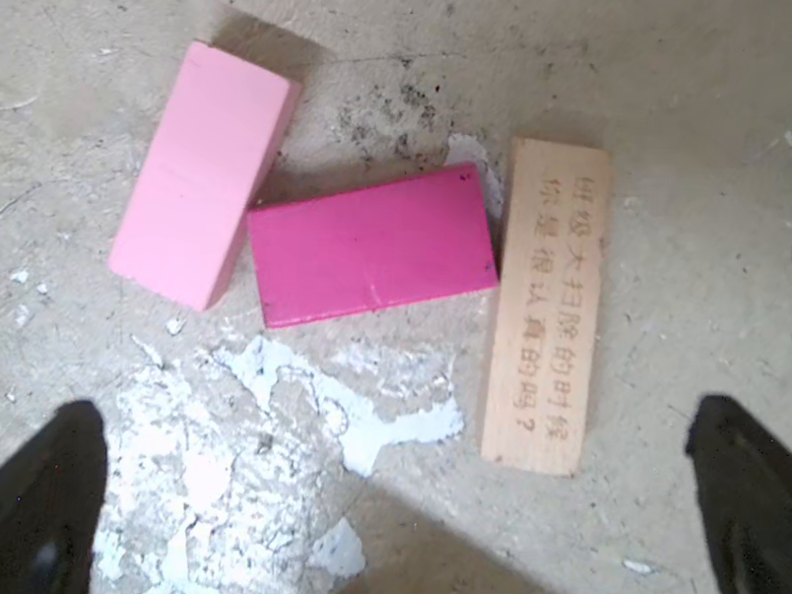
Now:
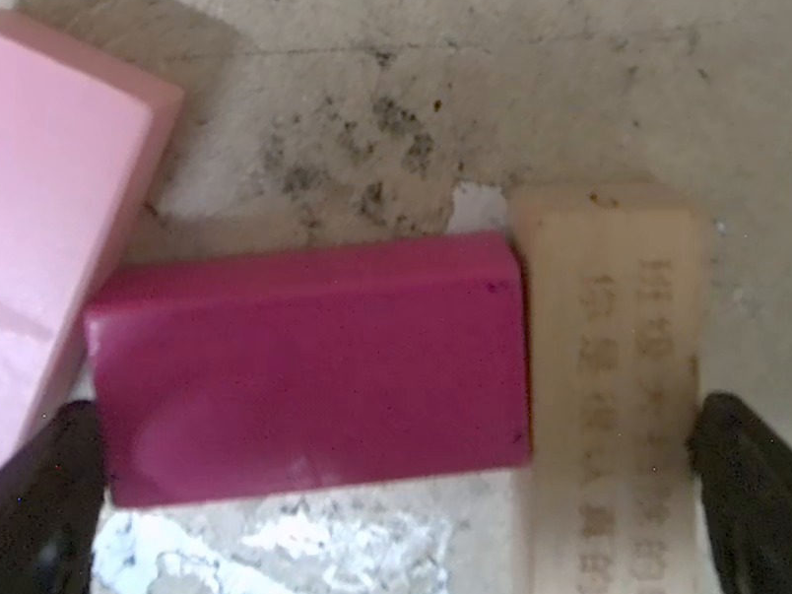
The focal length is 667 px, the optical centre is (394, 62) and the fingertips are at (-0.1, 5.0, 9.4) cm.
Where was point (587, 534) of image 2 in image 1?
[527, 335]
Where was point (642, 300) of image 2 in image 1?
[575, 198]
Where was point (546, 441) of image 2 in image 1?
[508, 274]
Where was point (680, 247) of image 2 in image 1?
[597, 169]
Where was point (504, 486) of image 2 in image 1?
[485, 319]
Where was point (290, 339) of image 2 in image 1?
[358, 217]
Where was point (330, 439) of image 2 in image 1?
[381, 275]
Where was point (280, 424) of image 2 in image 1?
[354, 266]
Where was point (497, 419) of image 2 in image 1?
[475, 259]
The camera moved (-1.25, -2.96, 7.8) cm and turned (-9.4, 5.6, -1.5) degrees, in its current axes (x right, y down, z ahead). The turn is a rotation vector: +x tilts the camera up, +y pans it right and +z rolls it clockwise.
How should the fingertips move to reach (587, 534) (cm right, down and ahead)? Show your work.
Match in image 1: (527, 335)
Lens distortion: small
Without the rotation = (527, 335) rotated by (9.4, -5.6, 1.5) degrees = (450, 214)
Shift in y = 214 - 534 = -320 px
Pixels from centre = 214 - 62 = 152 px
Depth = (focal length * move down - pixels from centre * move ahead) / shift = (667 * (-2.96) - 152 * 7.8) / (-320) = (-1974.32 - 1185.6) / (-320) = -3159.92 / (-320) = 9.9 cm
Right of the camera ~ 2.9 cm
Down from the camera ~ 6.6 cm
From the fingertips = (right, down, depth) - fingertips = (2.9, 6.6, 9.9) - (-0.1, 5.0, 9.4) = (3.0, 1.6, 0.5) cm
Between the fingers? maybe
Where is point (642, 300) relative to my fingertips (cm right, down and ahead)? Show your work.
Match in image 1: (575, 198)
Lens distortion: small
Without the rotation = (575, 198) rotated by (9.4, -5.6, 1.5) degrees = (502, 89)
Shift in y = 89 - 300 = -211 px
Pixels from centre = 89 - 62 = 27 px
Depth = (focal length * move down - pixels from centre * move ahead) / shift = (667 * (-2.96) - 27 * 7.8) / (-211) = (-1974.32 - 210.6) / (-211) = -2184.92 / (-211) = 10.4 cm
Right of the camera ~ 3.8 cm
Down from the camera ~ 3.5 cm
From the fingertips = (right, down, depth) - fingertips = (3.8, 3.5, 10.4) - (-0.1, 5.0, 9.4) = (3.9, -1.5, 1.0) cm
Between the fingers? maybe
